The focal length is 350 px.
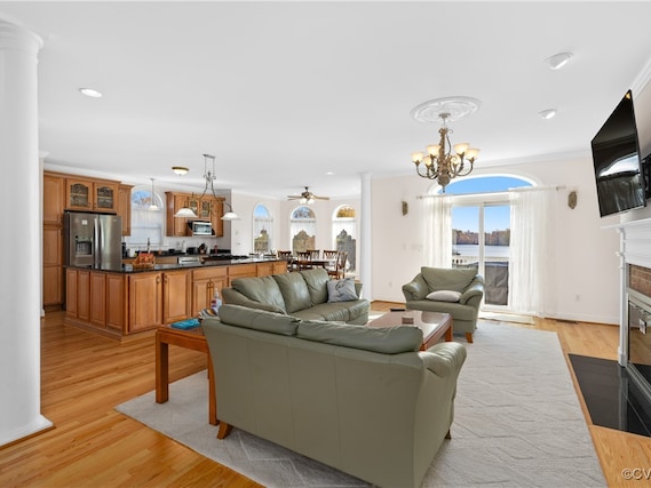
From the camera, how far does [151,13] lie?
2.13 metres

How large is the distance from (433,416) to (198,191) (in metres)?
8.80

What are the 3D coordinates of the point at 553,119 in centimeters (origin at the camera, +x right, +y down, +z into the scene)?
(262, -144, 396)

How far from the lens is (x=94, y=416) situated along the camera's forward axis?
2.59 meters

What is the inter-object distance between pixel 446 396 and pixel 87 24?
10.6 ft

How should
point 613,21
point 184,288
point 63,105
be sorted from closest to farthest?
1. point 613,21
2. point 63,105
3. point 184,288

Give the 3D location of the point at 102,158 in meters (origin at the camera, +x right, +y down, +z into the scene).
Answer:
(-3.81, -1.46, 5.91)

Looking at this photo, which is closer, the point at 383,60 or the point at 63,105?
the point at 383,60

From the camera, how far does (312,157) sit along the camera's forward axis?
584cm

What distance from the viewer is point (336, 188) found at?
9.36 metres

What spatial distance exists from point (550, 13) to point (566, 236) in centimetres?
450

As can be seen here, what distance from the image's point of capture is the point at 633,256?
3.26m

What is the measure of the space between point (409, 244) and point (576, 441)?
194 inches

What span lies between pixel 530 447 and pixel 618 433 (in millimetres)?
767

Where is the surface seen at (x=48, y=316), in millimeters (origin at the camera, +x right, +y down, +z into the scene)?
(-4601, 1200, 5758)

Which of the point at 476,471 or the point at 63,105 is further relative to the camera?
the point at 63,105

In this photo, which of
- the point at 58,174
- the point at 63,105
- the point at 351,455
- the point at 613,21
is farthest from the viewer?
the point at 58,174

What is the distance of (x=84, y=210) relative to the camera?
6669 millimetres

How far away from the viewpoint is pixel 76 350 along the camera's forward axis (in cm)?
404

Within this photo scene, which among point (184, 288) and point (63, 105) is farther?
point (184, 288)

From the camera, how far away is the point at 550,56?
8.41 feet

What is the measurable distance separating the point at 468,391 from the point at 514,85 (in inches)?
109

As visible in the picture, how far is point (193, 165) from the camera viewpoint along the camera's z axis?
6.52 m
